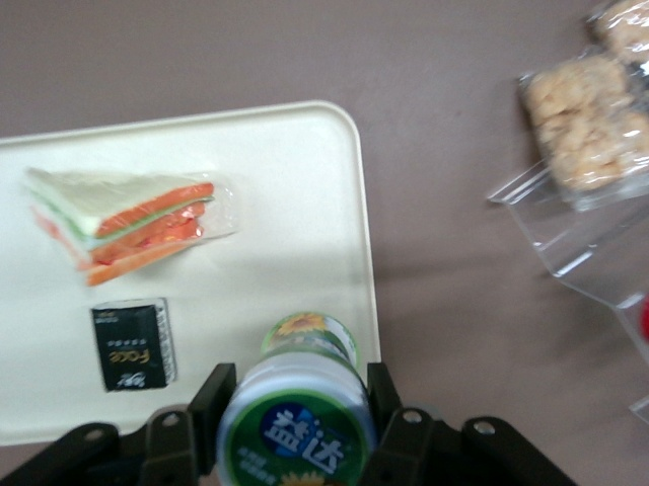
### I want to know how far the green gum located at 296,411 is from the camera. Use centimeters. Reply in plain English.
The distance from the camera to the green gum located at 296,411 is 12.3 cm.

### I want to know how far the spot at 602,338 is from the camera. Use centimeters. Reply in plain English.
The distance from the camera to the spot at 602,338 is 34.5 cm.

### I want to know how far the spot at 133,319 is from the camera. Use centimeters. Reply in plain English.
The distance from the camera to the spot at 133,319 is 33.0 cm.

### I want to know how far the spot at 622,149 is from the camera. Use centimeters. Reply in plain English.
The distance from the camera to the spot at 622,149 is 26.6 cm.

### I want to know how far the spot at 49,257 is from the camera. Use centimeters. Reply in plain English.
The distance from the camera to the spot at 49,257 is 34.9 cm.

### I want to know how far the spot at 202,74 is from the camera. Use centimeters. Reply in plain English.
The distance from the camera to the spot at 202,74 is 32.4 cm.

